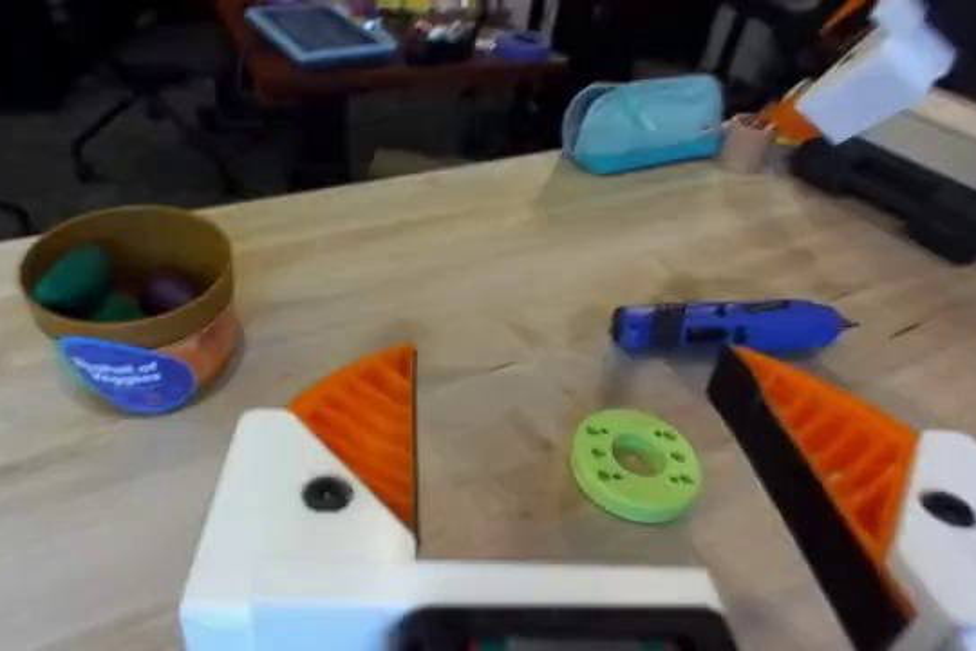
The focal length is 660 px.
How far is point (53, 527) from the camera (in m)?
0.409
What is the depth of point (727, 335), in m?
0.558
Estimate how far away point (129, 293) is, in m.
0.525
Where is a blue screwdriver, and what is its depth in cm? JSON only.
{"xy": [788, 324], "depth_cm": 55.9}
